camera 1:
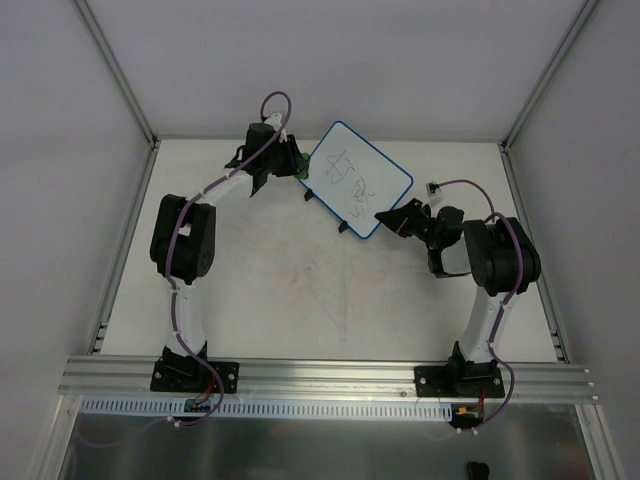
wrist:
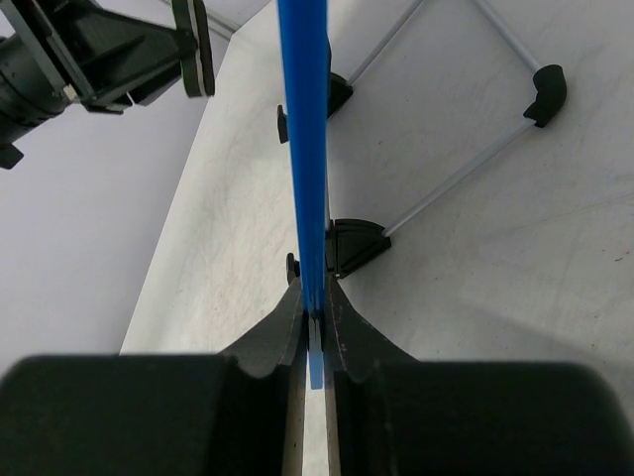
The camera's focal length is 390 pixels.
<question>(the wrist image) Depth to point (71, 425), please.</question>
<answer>30 mm</answer>
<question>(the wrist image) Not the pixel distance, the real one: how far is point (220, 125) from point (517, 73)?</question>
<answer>518 mm</answer>
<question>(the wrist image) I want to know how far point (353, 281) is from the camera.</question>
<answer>238 mm</answer>
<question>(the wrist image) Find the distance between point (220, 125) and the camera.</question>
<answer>619 mm</answer>
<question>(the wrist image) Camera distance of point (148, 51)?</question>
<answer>275 mm</answer>
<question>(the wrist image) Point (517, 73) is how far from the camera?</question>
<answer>180 mm</answer>
